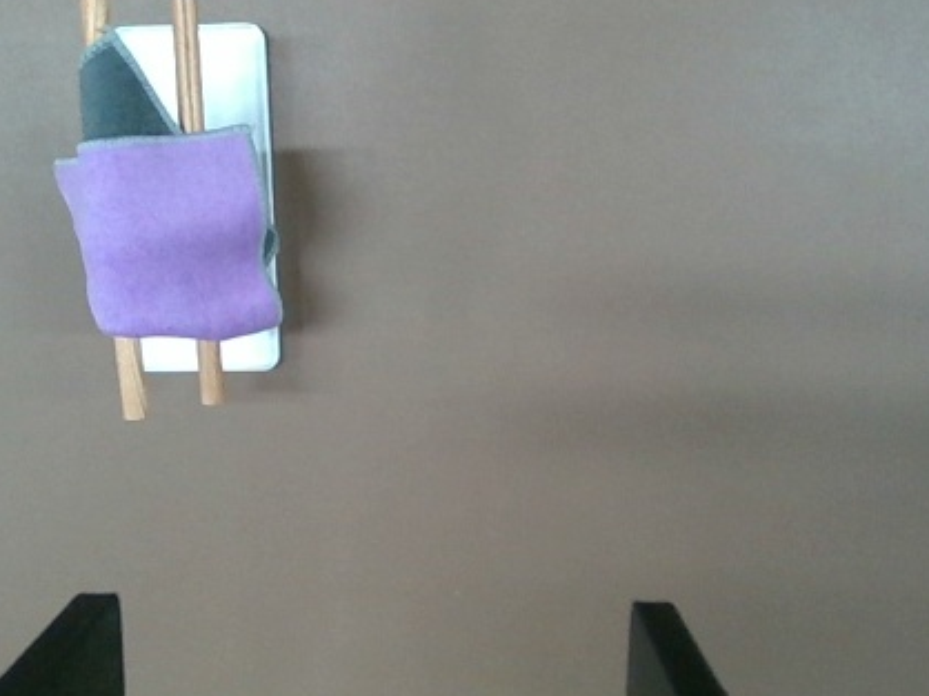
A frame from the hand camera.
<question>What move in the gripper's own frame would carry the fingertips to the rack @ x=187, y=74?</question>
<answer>13.1 cm to the left, then 17.3 cm up, then 34.7 cm forward</answer>
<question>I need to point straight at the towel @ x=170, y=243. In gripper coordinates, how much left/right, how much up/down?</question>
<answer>13.7 cm to the left, then 7.6 cm up</answer>
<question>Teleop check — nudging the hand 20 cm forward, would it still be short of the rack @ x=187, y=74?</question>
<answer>yes</answer>
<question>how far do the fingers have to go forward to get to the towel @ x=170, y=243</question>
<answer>32.8 cm</answer>
